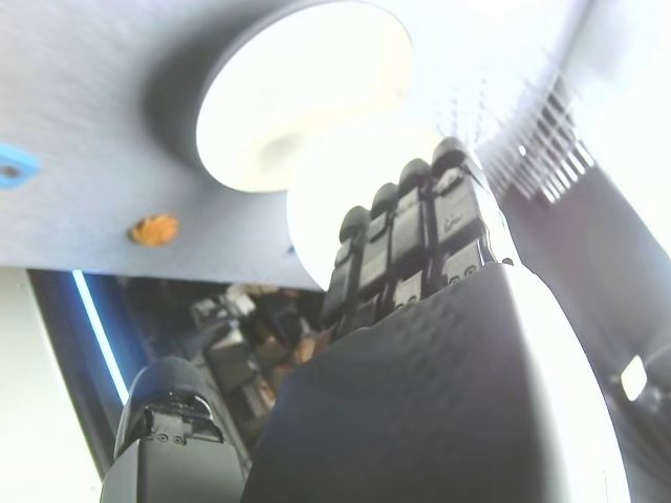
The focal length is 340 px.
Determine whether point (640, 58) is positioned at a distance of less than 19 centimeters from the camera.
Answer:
No
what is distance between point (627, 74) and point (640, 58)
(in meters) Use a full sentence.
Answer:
distance from point (627, 74) to point (640, 58) is roughly 0.032 meters
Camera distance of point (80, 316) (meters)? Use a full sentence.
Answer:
Point (80, 316) lies at roughly 0.536 meters from the camera.
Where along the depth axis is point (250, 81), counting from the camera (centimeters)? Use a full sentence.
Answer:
The camera sees point (250, 81) at a depth of 24.7 centimeters.
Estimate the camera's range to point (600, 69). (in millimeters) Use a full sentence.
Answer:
In this image, the depth of point (600, 69) is roughly 464 millimeters.
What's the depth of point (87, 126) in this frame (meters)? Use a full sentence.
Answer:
The distance between the lens and point (87, 126) is 0.209 meters.
